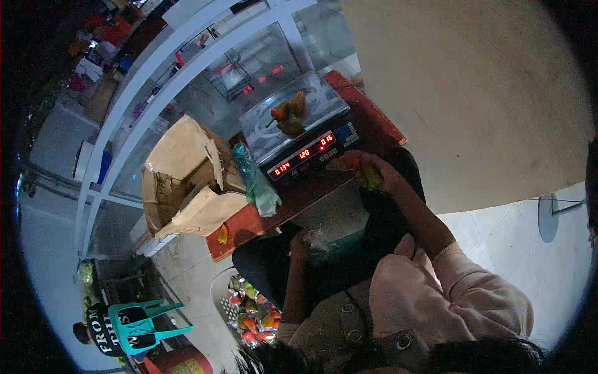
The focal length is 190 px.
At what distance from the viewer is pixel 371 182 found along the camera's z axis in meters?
0.455

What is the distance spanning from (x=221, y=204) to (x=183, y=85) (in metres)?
0.437

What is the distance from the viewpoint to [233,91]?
3.192m

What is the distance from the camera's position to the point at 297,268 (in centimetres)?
47.3

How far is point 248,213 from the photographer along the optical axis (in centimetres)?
65.3

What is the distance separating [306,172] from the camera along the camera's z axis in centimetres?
61.5

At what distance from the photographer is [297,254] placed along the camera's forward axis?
0.515 meters

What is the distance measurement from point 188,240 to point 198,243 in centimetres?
9.7

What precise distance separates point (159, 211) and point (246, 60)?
345.2cm

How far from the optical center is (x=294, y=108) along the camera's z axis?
1.876 ft

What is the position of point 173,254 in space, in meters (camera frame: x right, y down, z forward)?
(-1.172, 0.627, 1.296)

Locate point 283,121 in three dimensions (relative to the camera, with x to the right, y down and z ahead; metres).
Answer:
(-0.074, -0.194, 0.577)

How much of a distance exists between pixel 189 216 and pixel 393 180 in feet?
1.864

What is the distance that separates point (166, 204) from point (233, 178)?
366 mm

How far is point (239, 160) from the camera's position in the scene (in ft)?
2.056

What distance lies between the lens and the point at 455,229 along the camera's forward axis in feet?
2.635

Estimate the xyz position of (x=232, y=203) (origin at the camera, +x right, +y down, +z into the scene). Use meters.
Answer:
(-0.233, 0.062, 0.564)

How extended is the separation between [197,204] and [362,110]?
0.622 m
